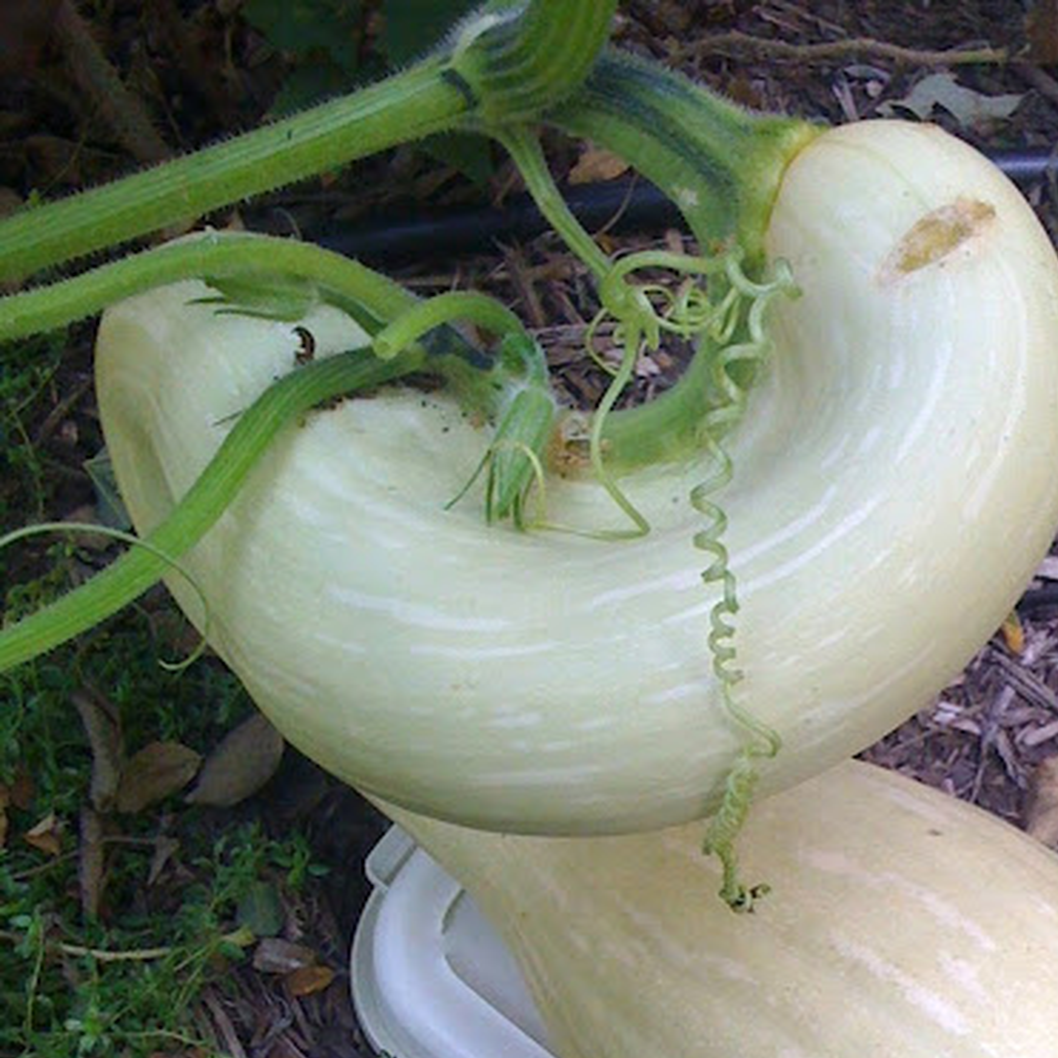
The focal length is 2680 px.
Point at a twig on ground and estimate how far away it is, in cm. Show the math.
Position in the image: (836, 52)
Edges: (677, 47), (1010, 55)
Apparent span = √((1010 − 677)² + (55 − 47)²) = 333 px
Real span ≈ 12.0 cm
Distance from the camera = focal length × real span ÷ apparent span = 2680 × 12.0 ÷ 333 = 96.6 cm
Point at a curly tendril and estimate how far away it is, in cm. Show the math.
Position in the image: (728, 389)
Edges: (671, 252), (745, 908)
Apparent span = √((745 − 671)² + (908 − 252)²) = 660 px
Real span ≈ 15.2 cm
Distance from the camera = focal length × real span ÷ apparent span = 2680 × 15.2 ÷ 660 = 61.7 cm
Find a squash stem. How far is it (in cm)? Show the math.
Position in the image: (688, 146)
Edges: (586, 81), (774, 198)
Apparent span = √((774 − 586)² + (198 − 81)²) = 221 px
Real span ≈ 5.2 cm
Distance from the camera = focal length × real span ÷ apparent span = 2680 × 5.2 ÷ 221 = 63.1 cm
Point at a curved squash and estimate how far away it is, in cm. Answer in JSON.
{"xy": [620, 628], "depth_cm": 58.6}
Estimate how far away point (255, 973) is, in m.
0.83
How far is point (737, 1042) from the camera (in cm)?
69.0
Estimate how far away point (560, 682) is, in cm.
58.5
